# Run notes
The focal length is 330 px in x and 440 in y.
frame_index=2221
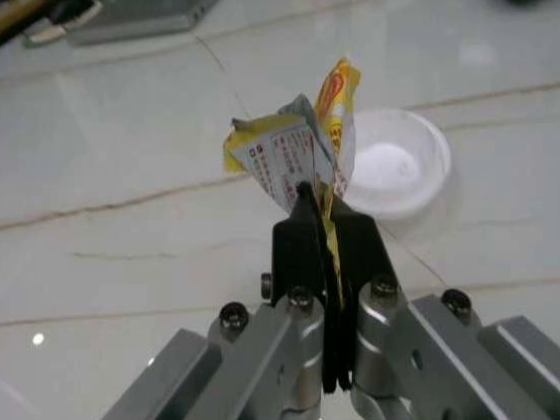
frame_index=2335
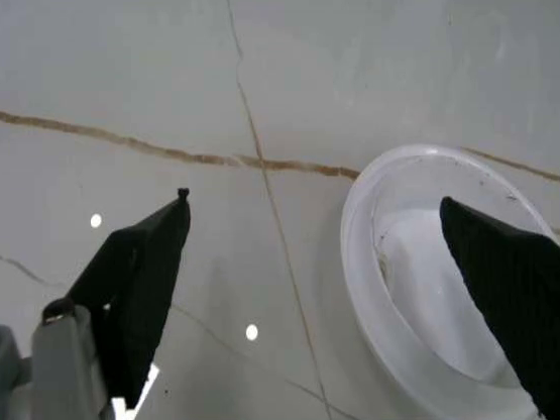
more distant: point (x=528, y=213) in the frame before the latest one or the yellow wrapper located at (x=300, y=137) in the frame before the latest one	point (x=528, y=213) in the frame before the latest one
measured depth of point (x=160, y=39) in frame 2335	8.3 in
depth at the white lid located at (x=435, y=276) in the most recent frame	5.8 in
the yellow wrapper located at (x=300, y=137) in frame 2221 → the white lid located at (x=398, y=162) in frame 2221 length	6.1 in
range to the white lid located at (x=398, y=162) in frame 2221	10.4 in
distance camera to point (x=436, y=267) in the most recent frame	5.8 in
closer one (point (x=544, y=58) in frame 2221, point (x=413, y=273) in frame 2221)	point (x=413, y=273) in frame 2221
